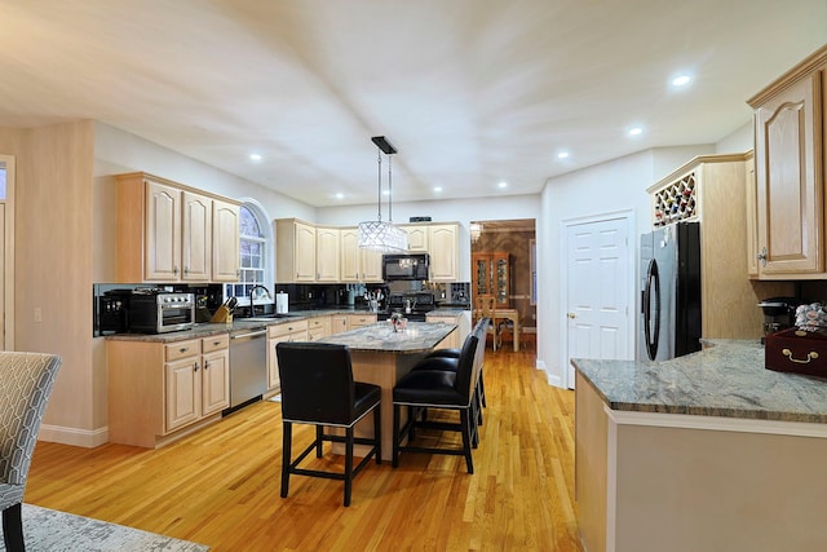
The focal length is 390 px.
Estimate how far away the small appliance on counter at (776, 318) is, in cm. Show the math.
Edge pixels: (764, 299), (763, 339)
Real size ≈ 24.6 cm
Size in the image = √((764 - 763)² + (339 - 299)²) = 40 px
Depth = focal length · real size / size in the image = 390 · 24.6 / 40 = 239.8 cm
